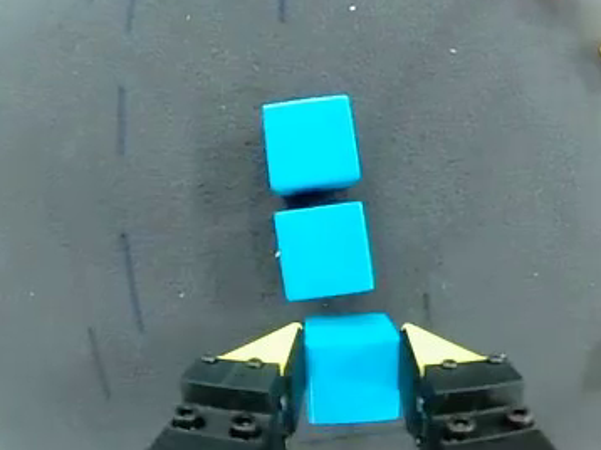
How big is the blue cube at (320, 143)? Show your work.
Real size ~ 3.1 cm
Edge pixels: (265, 151), (355, 139)
Size in pixels = sqrt((355 - 265)**2 + (151 - 139)**2) = 91 px
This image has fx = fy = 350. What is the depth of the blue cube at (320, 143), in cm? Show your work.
Depth = focal length * real size / size in pixels = 350 * 3.1 / 91 = 11.9 cm
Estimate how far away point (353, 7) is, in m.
0.15
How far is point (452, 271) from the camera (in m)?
0.15
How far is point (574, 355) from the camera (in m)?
0.15
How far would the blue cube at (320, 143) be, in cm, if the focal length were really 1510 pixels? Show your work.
Depth = focal length * real size / size in pixels = 1510 * 3.1 / 91 = 51.4 cm
